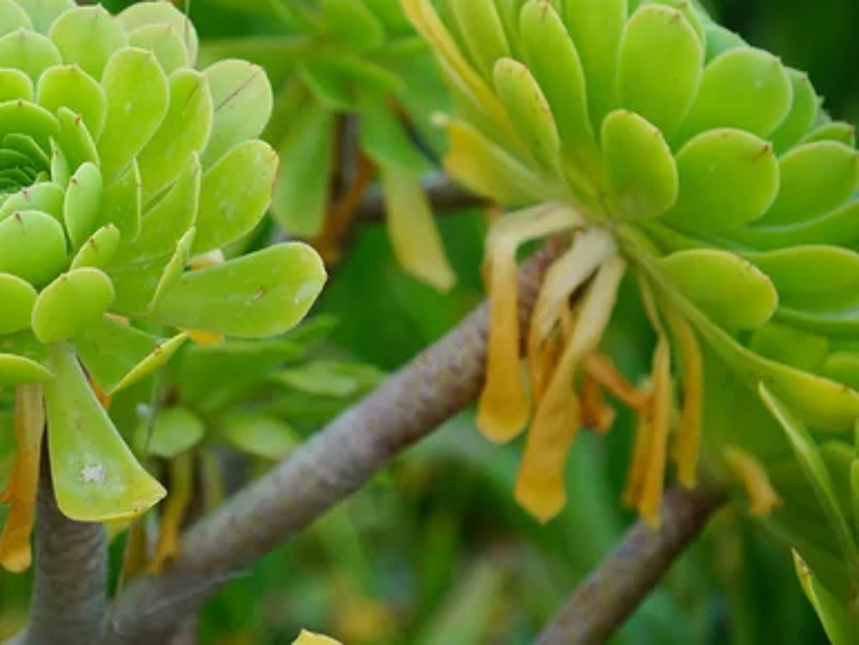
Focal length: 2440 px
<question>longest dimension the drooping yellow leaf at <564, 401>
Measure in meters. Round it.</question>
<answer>That's around 0.08 meters.</answer>
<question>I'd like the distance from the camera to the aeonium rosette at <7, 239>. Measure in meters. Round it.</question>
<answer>I'd estimate 0.59 meters.</answer>
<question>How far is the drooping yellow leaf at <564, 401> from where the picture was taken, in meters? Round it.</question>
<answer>The camera is 0.70 meters from the drooping yellow leaf at <564, 401>.</answer>
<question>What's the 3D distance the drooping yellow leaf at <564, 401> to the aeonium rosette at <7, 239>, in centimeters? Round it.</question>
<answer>roughly 19 centimeters</answer>
